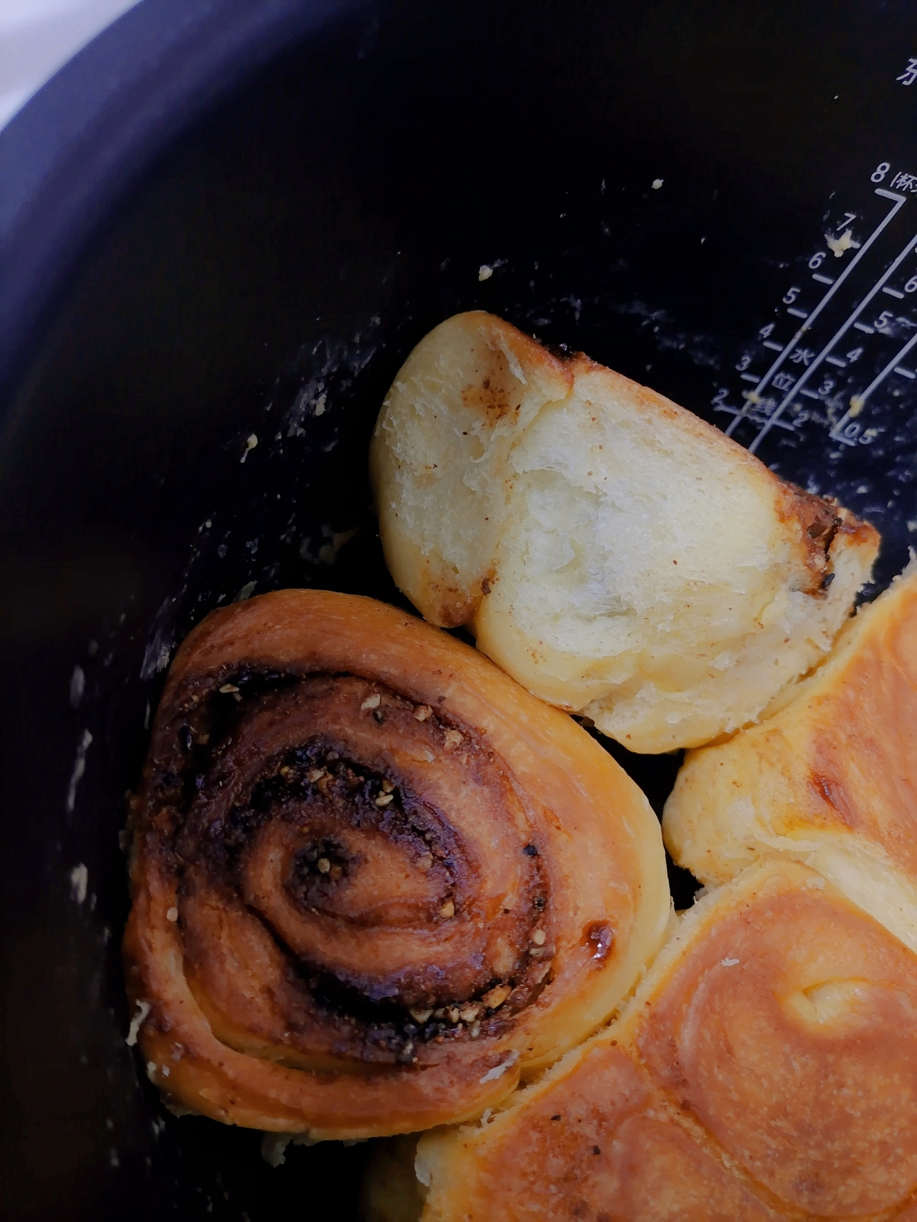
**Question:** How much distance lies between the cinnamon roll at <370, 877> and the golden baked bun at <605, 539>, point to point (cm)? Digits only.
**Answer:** 5.9

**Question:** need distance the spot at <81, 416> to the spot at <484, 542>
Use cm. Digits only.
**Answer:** 7.0

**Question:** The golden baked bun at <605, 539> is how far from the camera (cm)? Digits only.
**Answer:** 22.9

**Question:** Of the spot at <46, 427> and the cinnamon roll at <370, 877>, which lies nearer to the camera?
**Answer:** spot at <46, 427>

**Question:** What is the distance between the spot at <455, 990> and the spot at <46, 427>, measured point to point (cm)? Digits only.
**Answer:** 9.6

